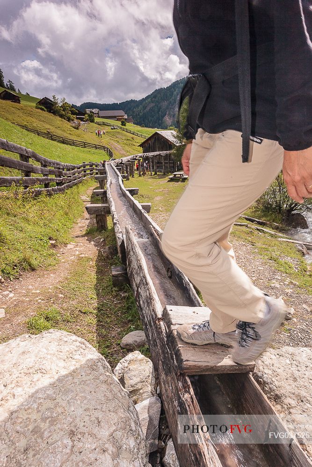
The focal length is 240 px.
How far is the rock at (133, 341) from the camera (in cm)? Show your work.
Opposite edges: (120, 343), (147, 343)
True span ≈ 29.7 cm
Apparent span = 147 - 120 = 27 px
Distance from the camera = focal length · true span / apparent span = 240 · 29.7 / 27 = 264.0 cm
